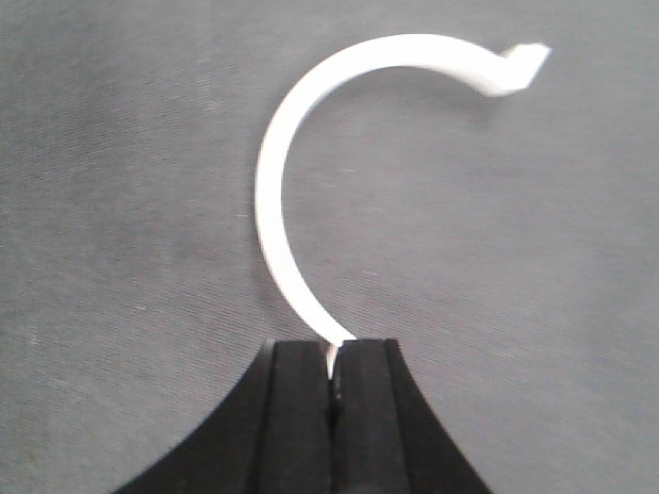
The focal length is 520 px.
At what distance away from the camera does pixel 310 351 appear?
0.10 meters

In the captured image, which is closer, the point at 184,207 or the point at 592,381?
the point at 184,207

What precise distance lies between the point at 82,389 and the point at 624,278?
0.27 meters

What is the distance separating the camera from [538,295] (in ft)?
0.90

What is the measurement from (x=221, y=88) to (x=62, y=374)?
148mm

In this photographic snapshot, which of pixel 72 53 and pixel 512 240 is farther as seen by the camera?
pixel 512 240

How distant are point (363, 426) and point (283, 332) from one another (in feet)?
0.56

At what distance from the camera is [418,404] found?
0.09 meters

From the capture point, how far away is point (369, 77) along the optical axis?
263mm

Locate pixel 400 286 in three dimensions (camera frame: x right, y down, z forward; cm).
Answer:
(3.5, 2.0, 26.3)

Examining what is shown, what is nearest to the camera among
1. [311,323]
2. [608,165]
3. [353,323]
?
[311,323]

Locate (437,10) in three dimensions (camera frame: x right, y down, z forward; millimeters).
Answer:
(55, -121, 269)

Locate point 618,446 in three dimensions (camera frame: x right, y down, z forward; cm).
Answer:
(14.8, 10.2, 28.0)

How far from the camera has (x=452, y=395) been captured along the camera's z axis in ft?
0.87

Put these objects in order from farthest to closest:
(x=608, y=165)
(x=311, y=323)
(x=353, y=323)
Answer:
(x=608, y=165)
(x=353, y=323)
(x=311, y=323)

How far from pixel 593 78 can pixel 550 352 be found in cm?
14.7

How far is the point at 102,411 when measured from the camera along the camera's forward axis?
9.36 inches

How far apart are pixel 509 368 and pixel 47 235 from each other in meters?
0.23

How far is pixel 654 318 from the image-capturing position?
28.6cm

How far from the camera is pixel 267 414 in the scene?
86mm

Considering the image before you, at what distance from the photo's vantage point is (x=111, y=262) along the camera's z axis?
23.9cm

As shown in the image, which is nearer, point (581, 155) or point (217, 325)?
point (217, 325)

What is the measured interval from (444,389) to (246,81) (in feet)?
0.58
